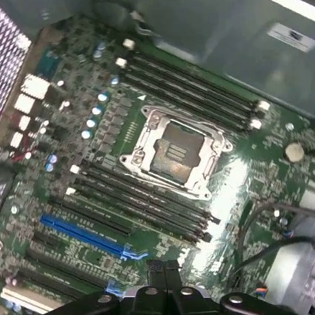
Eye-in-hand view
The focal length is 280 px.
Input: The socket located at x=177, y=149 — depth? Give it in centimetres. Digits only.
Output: 30.1
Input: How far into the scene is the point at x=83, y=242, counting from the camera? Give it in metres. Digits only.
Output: 0.295
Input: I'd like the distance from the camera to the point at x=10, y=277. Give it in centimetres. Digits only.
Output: 28.1
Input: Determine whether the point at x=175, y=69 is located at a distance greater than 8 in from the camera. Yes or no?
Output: yes
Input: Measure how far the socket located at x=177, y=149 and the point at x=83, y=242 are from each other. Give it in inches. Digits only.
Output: 5.5
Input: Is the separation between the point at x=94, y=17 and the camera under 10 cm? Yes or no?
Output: no
